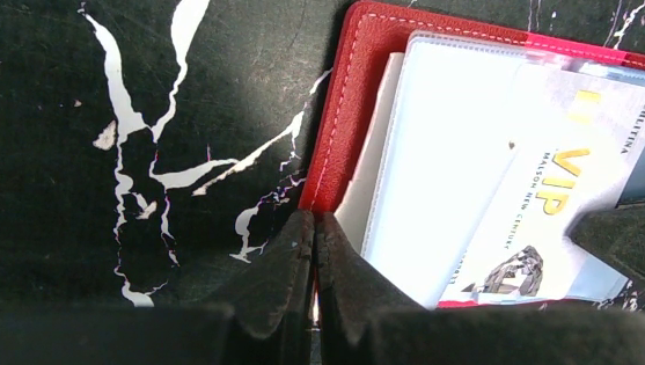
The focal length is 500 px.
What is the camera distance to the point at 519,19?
14.3cm

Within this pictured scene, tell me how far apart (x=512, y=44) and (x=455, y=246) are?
0.066m

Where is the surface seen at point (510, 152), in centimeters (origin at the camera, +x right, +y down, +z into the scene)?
(5.8, -0.9, 15.6)

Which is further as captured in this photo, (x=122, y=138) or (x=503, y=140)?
(x=503, y=140)

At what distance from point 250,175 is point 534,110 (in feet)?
0.287

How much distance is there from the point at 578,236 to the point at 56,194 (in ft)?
0.552

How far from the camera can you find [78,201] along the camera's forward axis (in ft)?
0.416

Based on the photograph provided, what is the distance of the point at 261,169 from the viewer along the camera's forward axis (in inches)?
5.50

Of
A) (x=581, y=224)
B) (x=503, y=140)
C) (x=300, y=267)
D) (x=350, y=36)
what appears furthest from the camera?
(x=581, y=224)

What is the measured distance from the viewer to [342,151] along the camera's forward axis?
142mm

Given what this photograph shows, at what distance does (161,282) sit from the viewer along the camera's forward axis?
14.7 cm

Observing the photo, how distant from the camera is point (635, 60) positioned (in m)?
0.163

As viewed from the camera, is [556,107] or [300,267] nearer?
[300,267]

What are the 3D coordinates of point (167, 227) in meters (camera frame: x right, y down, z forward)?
(-0.043, 0.012, 0.139)

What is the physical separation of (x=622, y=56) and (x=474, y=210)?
0.231ft

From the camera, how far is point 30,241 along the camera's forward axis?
0.128 meters

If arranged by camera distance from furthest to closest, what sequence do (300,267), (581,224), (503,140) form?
(581,224), (503,140), (300,267)

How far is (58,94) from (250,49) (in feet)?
0.149

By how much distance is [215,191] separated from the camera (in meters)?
0.138

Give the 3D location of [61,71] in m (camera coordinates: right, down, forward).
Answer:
(-0.059, -0.025, 0.111)

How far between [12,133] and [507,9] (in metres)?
0.133

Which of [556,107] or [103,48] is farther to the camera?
[556,107]

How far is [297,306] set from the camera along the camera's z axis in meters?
0.086
